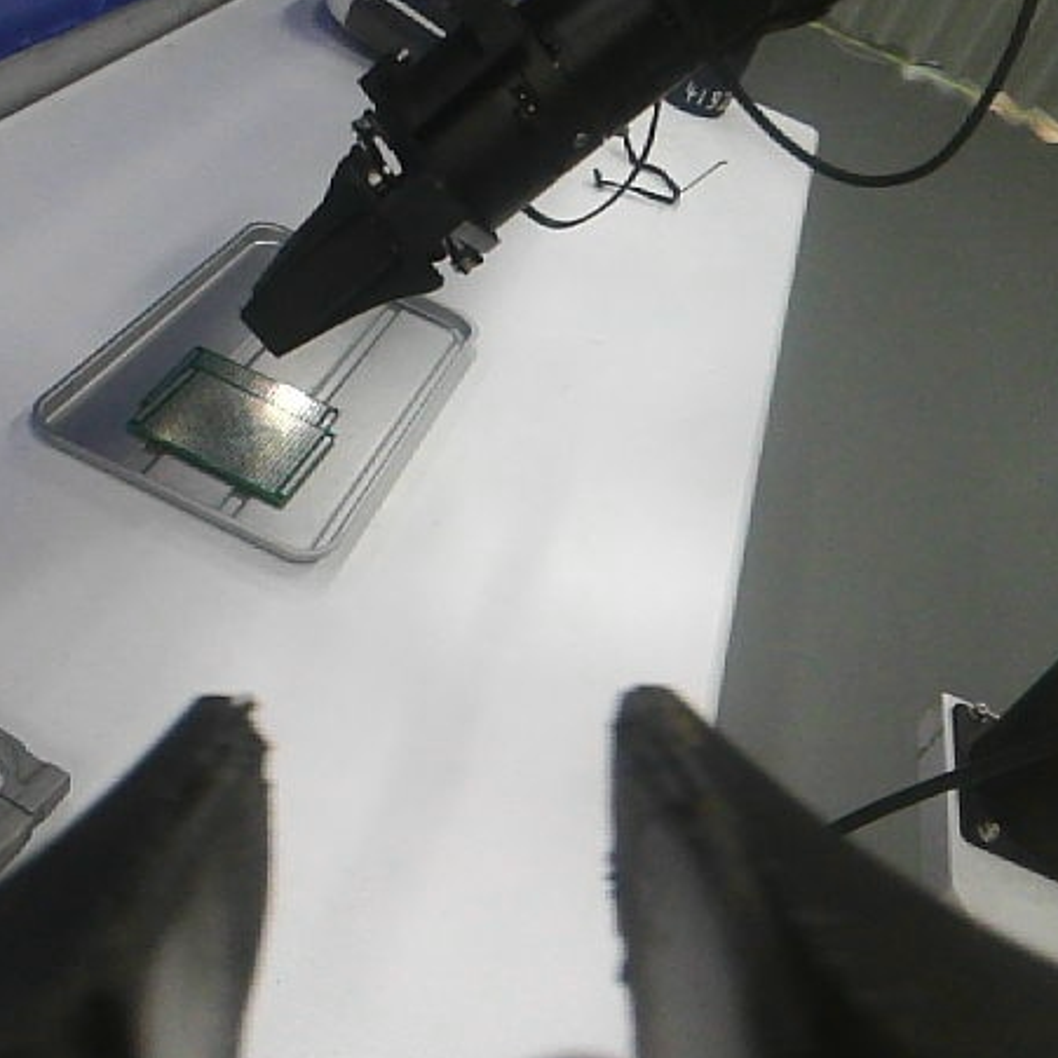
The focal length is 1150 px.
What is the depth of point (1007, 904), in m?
0.476
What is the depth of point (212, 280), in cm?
62.0
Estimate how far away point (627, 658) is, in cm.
51.4
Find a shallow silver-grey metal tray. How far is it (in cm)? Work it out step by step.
Location: (388, 367)
Edges: (134, 320), (407, 455)
Apparent size = √((407 − 134)² + (455 − 320)²) = 305 px
Real size ≈ 15.0 cm
Distance from the camera = focal length × real size ÷ apparent size = 1150 × 15.0 ÷ 305 = 56.6 cm
